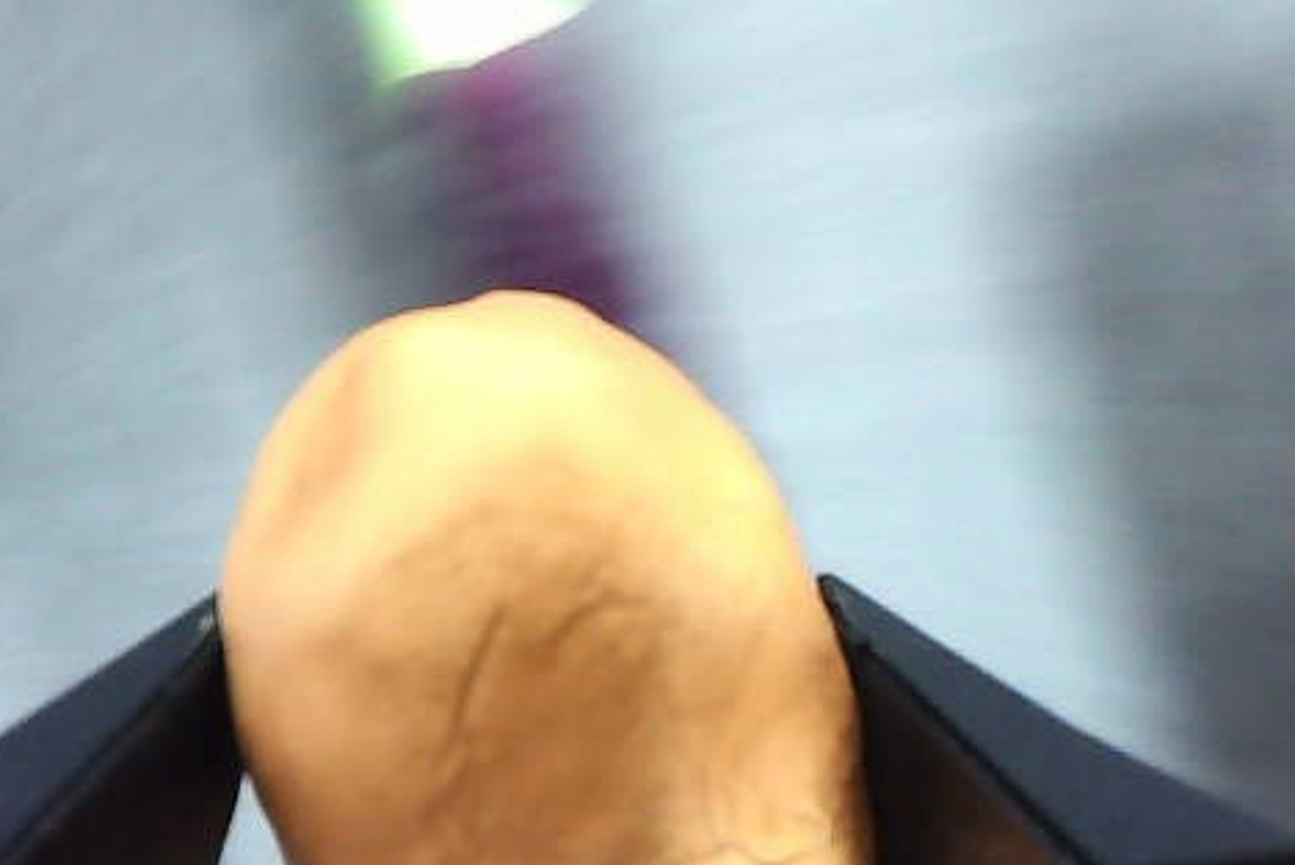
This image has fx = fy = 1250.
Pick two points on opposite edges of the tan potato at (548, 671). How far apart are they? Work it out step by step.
Real size ≈ 5.0 cm
Endpoints: (236, 705), (835, 641)
Size in pixels = √((835 − 236)² + (705 − 641)²) = 602 px
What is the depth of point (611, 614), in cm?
9.4
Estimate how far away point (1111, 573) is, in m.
0.279
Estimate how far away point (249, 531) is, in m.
0.107
